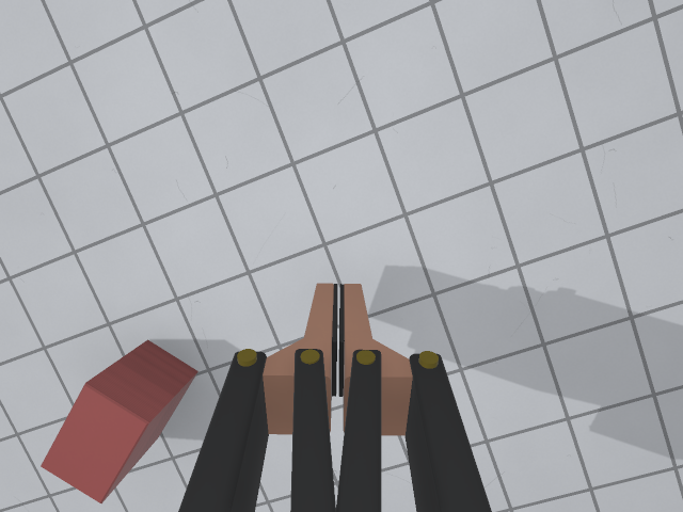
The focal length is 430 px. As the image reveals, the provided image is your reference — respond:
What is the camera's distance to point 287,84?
15.0cm

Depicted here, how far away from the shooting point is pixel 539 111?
5.66 inches

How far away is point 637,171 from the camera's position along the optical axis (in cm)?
14.4

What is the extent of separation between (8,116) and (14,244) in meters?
0.049

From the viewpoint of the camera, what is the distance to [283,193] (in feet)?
0.514

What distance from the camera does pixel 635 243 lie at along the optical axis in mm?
149

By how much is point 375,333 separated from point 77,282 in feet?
0.395

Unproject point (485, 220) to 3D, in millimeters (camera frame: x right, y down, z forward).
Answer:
(51, -13, 152)

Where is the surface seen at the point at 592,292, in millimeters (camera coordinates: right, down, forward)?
(90, 13, 153)

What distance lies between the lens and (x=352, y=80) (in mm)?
147

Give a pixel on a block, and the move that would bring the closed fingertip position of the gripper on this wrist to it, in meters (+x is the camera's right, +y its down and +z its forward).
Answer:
(117, 419), offset (-0.070, 0.035, -0.005)

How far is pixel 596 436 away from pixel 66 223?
0.722ft

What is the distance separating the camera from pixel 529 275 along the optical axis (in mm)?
154

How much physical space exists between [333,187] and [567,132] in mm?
82

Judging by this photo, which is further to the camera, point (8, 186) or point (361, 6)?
point (8, 186)

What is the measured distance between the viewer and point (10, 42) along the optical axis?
0.512 ft
